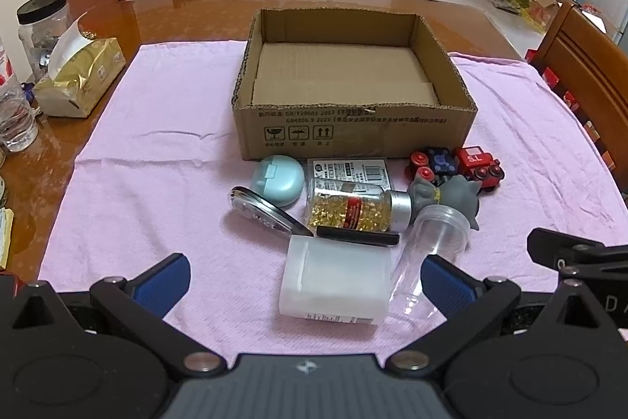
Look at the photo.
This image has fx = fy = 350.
Could you tell me the width of the white plastic container near (332, 281)? No need to be exact. Reply in plain English.
roughly 80 millimetres
So how far away from us is the cardboard box near (329, 82) in this picture? No need to be exact. Reply in plain English.
I'd say 448 millimetres.
Depth-wise, the white plastic container near (332, 281) or the pink cloth: which comes first? Reply in plain English.
The white plastic container is the nearer one.
